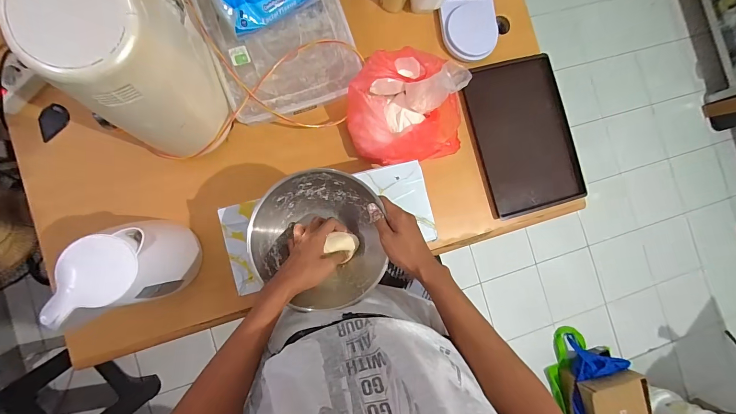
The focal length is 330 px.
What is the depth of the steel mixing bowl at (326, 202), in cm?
54.9
